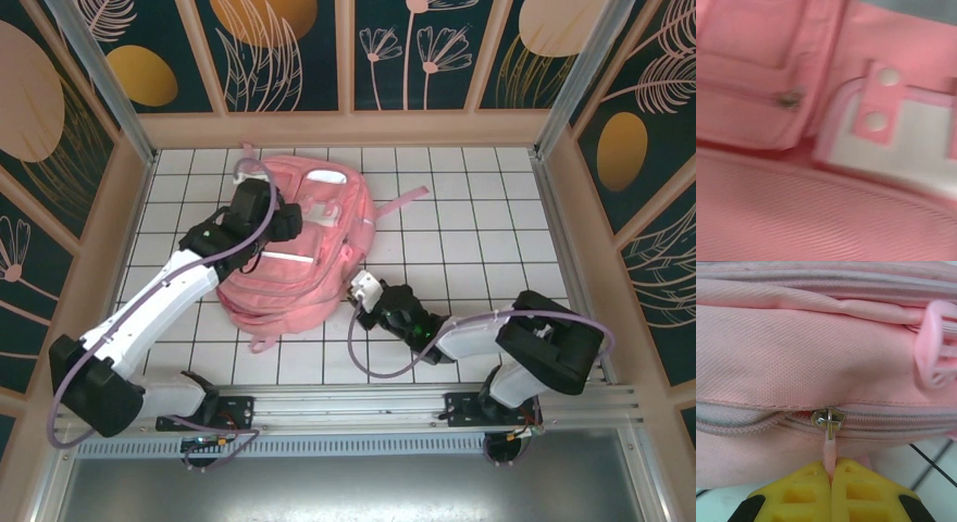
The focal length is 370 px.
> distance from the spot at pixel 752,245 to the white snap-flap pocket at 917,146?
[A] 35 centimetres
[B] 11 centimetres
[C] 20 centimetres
B
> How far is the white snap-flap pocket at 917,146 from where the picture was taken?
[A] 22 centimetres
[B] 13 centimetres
A
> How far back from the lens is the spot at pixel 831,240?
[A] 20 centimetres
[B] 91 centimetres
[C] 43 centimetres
A
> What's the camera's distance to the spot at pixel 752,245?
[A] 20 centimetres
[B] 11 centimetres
A
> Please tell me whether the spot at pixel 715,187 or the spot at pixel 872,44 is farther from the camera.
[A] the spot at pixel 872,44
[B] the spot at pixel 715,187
A
